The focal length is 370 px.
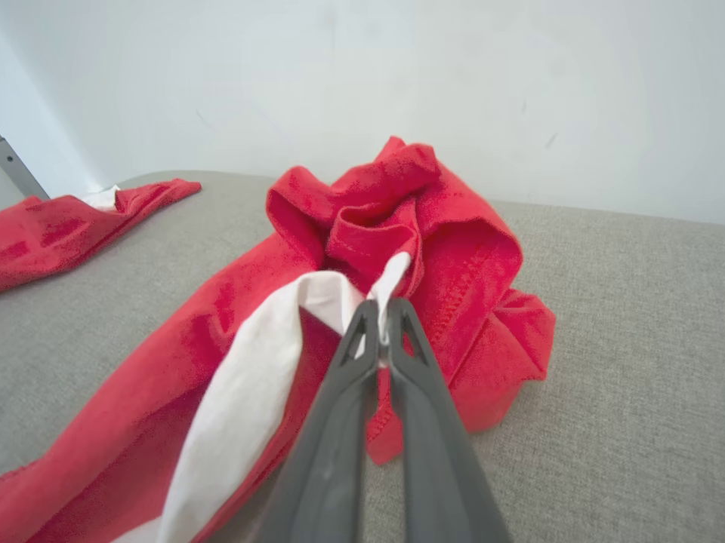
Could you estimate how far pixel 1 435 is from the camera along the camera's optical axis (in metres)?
0.21

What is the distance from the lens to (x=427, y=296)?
0.14 meters

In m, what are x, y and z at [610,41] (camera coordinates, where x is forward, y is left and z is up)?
(0.338, -0.234, 0.219)

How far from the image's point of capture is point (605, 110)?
37.0cm

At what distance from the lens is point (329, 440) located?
6.4 centimetres

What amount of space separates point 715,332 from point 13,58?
1.35 m

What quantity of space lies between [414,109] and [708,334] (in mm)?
409

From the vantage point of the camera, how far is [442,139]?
0.48 metres

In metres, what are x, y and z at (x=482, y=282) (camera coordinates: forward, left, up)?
(0.132, -0.044, -0.004)

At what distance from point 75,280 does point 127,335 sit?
12.0cm

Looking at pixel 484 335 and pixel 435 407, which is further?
pixel 484 335

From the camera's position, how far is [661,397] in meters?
0.14

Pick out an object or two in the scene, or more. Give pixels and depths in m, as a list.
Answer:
- garment (442, 241): 0.140 m

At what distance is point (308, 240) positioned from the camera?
15.4cm

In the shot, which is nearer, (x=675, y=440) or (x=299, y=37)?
(x=675, y=440)

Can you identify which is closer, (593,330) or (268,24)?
(593,330)

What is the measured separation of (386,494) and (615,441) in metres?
0.09

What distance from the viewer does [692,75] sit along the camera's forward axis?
0.32 metres
